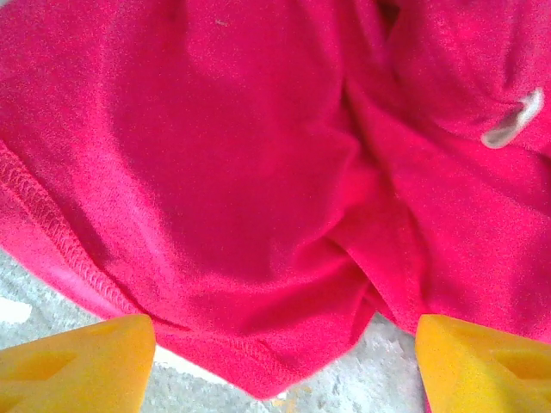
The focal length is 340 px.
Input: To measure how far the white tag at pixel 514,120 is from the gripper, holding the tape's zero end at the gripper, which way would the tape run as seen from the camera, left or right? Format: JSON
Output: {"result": "right"}
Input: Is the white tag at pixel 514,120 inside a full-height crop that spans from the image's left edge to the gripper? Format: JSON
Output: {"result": "no"}
